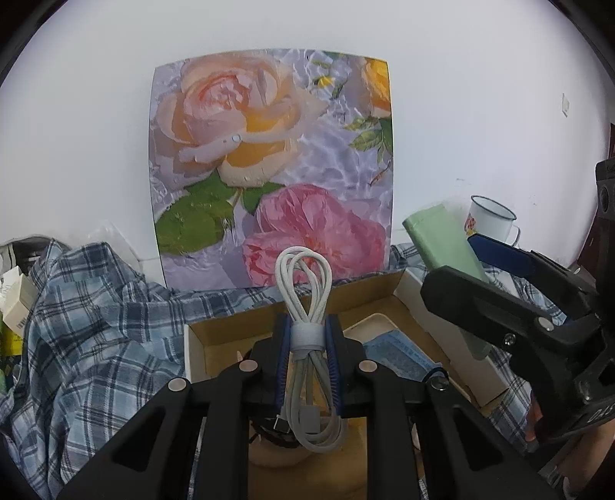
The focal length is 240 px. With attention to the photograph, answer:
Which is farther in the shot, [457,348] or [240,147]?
[240,147]

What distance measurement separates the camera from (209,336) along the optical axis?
0.20m

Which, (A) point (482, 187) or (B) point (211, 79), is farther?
(A) point (482, 187)

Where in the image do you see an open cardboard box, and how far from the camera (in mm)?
(196,342), 188 mm

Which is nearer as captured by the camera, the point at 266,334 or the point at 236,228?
the point at 266,334

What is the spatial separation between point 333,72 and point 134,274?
36.6 cm

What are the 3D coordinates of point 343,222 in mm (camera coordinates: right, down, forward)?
(44, -44, 280)

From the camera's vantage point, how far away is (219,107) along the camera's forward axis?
0.21 metres

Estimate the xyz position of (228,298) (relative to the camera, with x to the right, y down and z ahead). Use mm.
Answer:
(-94, 46, 269)

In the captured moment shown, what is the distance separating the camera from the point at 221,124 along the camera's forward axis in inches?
8.58

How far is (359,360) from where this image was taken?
8.5 cm

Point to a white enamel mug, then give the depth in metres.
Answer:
[488, 219], 0.330 metres

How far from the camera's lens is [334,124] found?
9.44 inches

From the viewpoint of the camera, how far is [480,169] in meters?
0.41

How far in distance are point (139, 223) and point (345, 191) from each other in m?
0.32

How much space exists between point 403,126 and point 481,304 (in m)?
0.37

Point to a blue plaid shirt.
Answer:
(88, 327)

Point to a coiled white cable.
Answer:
[308, 292]

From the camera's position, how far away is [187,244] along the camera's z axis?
9.98 inches

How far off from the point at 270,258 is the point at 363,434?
0.696 ft

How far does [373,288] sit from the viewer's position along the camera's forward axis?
25.4 cm
